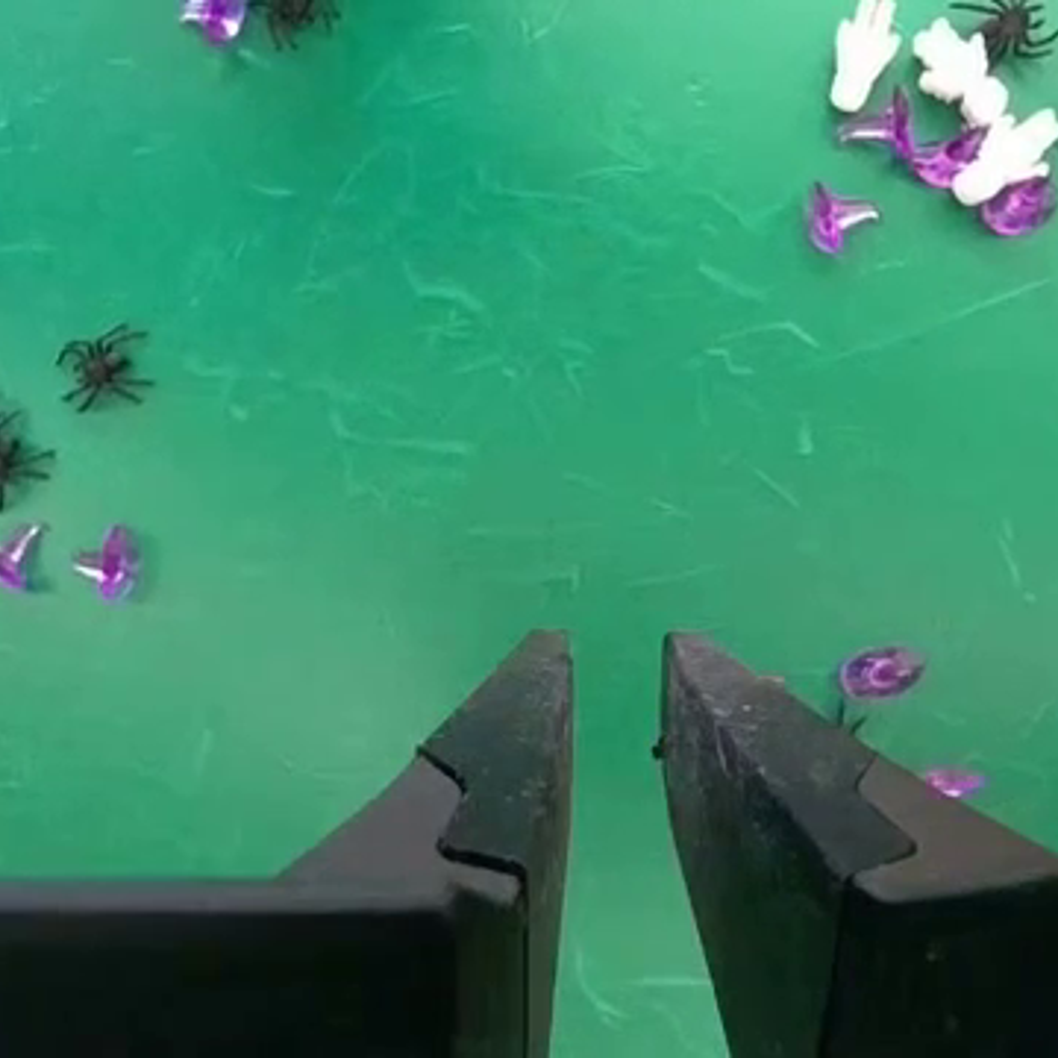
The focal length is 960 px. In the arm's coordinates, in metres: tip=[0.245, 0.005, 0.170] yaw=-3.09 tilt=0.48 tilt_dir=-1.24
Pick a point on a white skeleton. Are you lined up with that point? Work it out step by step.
White skeleton: at (880, 48)
Spot straight below the gripper: (662, 646)
Error right in the image ≈ 0.071 m
Error up in the image ≈ 0.189 m
Image right, in the arm's axes = (cos(yaw), sin(yaw)) = (cos(-3.09), sin(-3.09)) = (-0.999, -0.052)
Image up, in the arm's axes = (-sin(yaw), cos(yaw)) = (0.052, -0.999)
Move = error right * image right + error up * image up = 0.071 * (-0.999, -0.052) + 0.189 * (0.052, -0.999) = (-0.061, -0.193) m
Goal = tip + move = (0.245, 0.005) + (-0.061, -0.193) = (0.184, -0.188) m
Length of the move = sqrt((-0.061)^2 + (-0.193)^2) = 0.202 m
Lined up (within 0.02 m)? 0.202 >= 0.02, so no
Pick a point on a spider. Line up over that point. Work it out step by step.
Spider: at (101, 365)
Spot straight below the gripper: (662, 646)
Error right in the image ≈ -0.185 m
Error up in the image ≈ 0.093 m
Image right, in the arm's axes = (cos(yaw), sin(yaw)) = (cos(-3.09), sin(-3.09)) = (-0.999, -0.052)
Image up, in the arm's axes = (-sin(yaw), cos(yaw)) = (0.052, -0.999)
Move = error right * image right + error up * image up = -0.185 * (-0.999, -0.052) + 0.093 * (0.052, -0.999) = (0.190, -0.083) m
Goal = tip + move = (0.245, 0.005) + (0.190, -0.083) = (0.435, -0.078) m
Length of the move = sqrt(0.190^2 + (-0.083)^2) = 0.207 m
Lined up before the move (within 0.02 m)? 0.207 >= 0.02, so no
